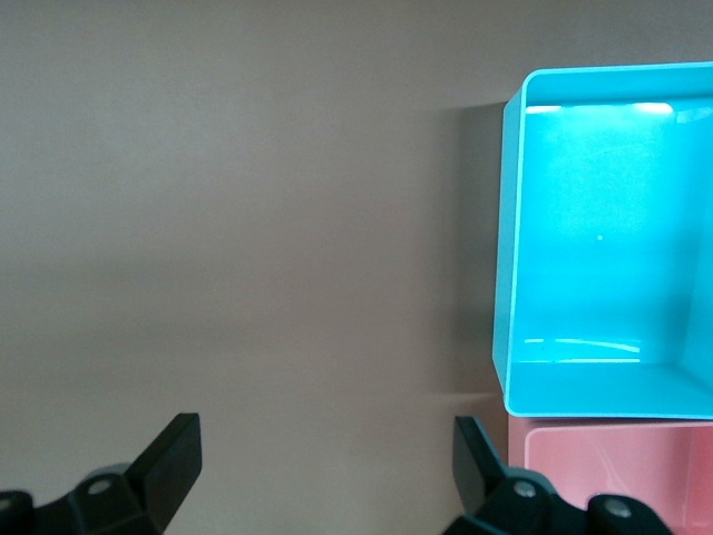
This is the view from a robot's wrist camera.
(1) How far do you reckon point (230,97) is from the bin at (602,279) (cm)? Roughly is fine.
Solution: 46
(2) Measure point (134,397) to point (273,156), straight line. I need it in cm. Roughly is fine.
Solution: 36
(3) Distance of point (134,397) from the lens (cm)? Roughly is fine.
Solution: 56
(4) Depth to the bin at (602,279), please. I need it in cm. Roughly is fine.
Solution: 48
(5) Compare the depth of point (447,431) and point (518,74); which is closer to the camera?
Solution: point (518,74)
(6) I'm wondering how far point (330,308) is from point (518,74). I need it in cm. Roughly is fine.
Solution: 32
(7) I'd like the distance from the camera to point (476,171). I need it in cm. Roughly is fine.
Solution: 46
(8) Does point (273,156) sit beyond the 80 cm mark from the camera?
Solution: no
